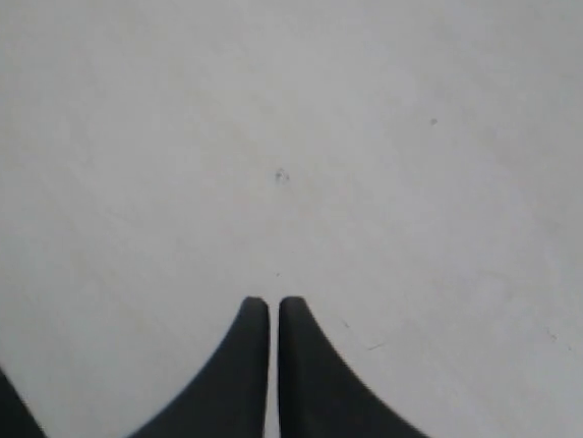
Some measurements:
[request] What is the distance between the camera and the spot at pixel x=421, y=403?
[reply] about 0.357 m
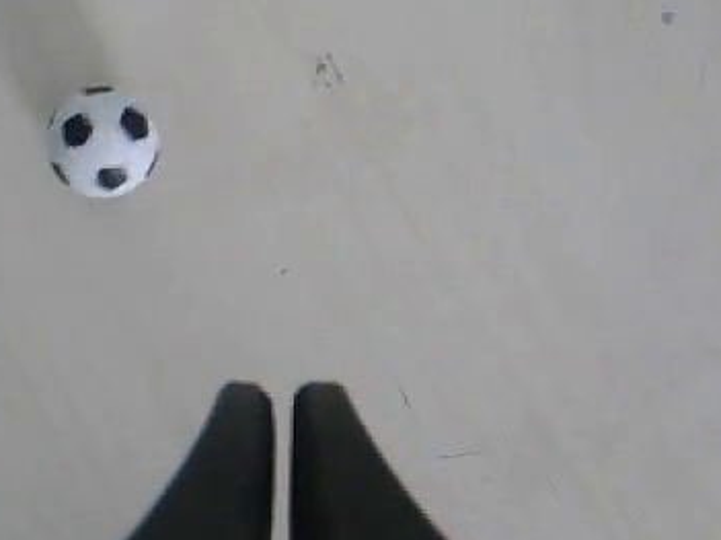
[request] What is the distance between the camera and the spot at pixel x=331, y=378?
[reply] about 0.345 m
